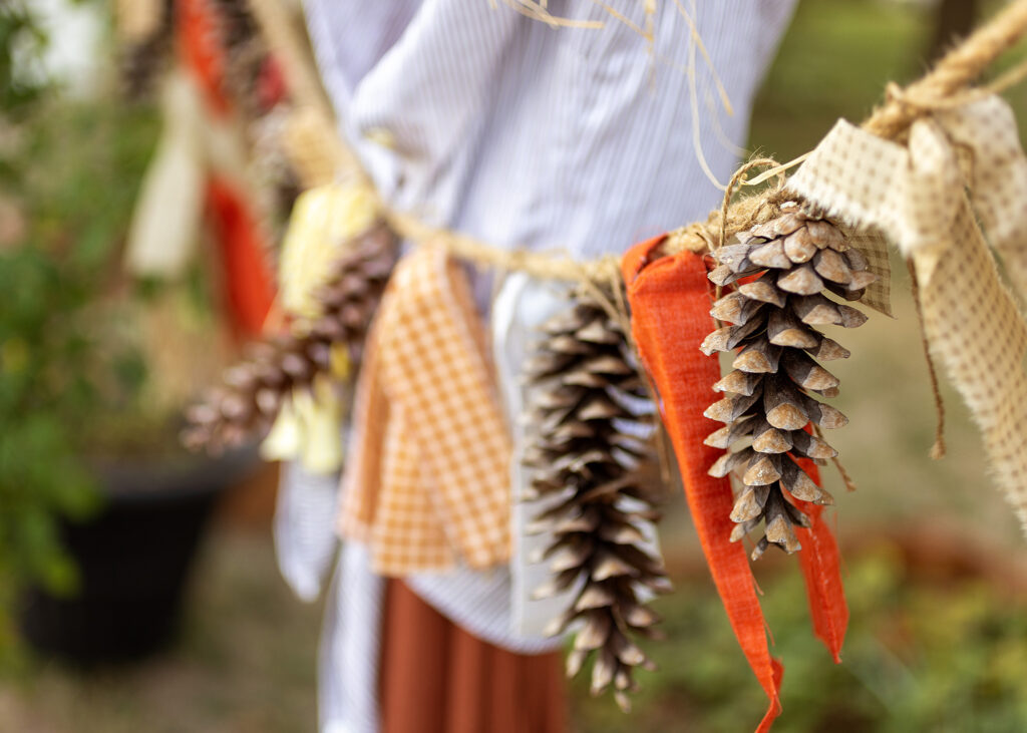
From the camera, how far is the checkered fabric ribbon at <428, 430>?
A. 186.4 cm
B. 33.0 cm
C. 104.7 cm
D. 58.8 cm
D. 58.8 cm
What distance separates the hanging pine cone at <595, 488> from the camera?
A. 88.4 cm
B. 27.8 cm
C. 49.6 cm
C. 49.6 cm
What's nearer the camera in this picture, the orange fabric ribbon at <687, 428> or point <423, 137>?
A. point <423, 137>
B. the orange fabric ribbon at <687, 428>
B. the orange fabric ribbon at <687, 428>
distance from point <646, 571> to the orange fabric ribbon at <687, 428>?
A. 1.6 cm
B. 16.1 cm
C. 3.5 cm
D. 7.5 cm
D. 7.5 cm
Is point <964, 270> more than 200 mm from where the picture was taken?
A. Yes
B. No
A. Yes
